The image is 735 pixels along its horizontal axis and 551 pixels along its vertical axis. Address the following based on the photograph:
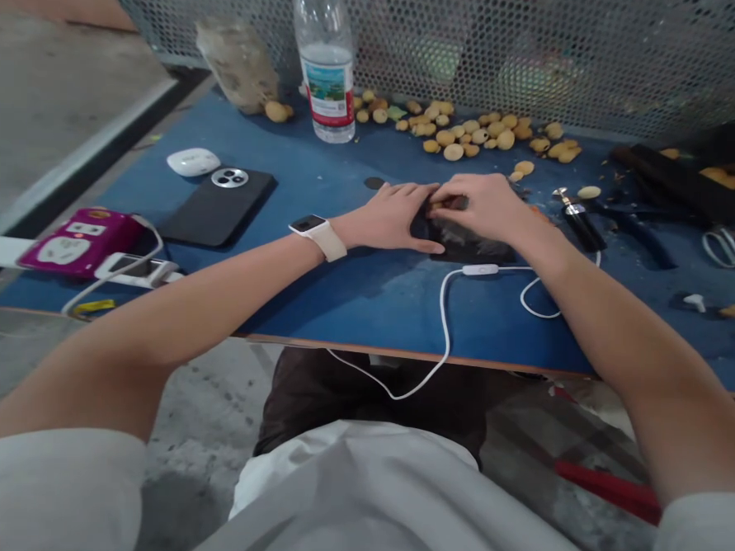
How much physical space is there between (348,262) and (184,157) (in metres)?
0.289

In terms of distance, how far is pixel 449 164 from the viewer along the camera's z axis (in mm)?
418

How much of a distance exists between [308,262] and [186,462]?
1.208 meters

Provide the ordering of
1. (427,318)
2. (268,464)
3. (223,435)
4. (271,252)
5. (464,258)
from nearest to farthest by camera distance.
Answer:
(271,252) < (427,318) < (464,258) < (268,464) < (223,435)

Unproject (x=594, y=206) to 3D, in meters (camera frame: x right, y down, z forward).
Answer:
(0.358, -0.143, 0.376)

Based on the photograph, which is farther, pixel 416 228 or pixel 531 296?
pixel 416 228

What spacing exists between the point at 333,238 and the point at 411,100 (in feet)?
1.455

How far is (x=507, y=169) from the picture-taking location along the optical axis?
0.425m

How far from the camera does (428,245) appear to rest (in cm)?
31.8

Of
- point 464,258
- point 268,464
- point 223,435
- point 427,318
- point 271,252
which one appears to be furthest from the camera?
point 223,435

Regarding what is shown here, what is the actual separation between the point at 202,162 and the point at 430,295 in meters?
0.385

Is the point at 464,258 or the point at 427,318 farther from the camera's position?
the point at 464,258

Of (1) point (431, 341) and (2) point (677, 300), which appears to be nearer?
(1) point (431, 341)

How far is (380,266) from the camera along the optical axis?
1.040 feet

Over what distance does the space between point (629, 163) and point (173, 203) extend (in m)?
0.709

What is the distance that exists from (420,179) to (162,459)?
1398mm

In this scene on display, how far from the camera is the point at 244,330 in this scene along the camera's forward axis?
284 millimetres

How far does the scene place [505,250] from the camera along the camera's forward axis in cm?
33.3

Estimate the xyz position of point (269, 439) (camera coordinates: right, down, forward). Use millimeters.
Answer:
(-165, 371, 443)

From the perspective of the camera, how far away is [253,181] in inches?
14.76

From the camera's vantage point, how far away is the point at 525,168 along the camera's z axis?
0.393m

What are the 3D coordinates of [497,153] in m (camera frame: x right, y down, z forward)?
(0.228, -0.280, 0.435)

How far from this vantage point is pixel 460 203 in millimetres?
348
